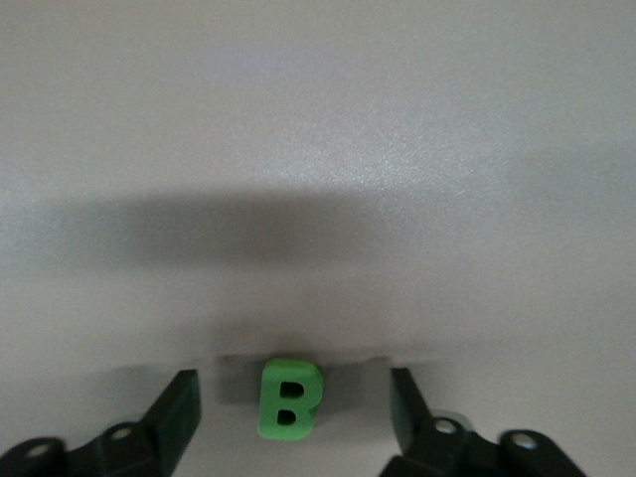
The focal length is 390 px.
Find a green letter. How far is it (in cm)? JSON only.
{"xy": [292, 383], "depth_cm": 15.8}
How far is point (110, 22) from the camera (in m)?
0.14
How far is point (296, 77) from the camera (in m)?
0.15
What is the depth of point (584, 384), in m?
0.16
